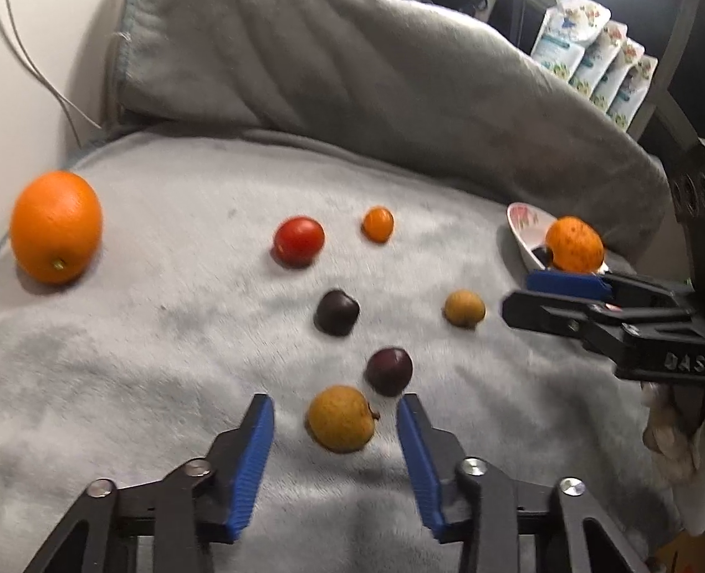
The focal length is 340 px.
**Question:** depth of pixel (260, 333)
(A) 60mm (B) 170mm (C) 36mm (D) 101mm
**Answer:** B

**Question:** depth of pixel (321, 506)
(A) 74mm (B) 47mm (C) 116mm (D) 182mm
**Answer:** C

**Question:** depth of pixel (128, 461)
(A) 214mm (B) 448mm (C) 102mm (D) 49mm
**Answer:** C

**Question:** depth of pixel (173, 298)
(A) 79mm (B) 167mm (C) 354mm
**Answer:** B

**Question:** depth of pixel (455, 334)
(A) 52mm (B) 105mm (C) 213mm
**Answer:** C

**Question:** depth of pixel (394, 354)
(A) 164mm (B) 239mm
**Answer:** A

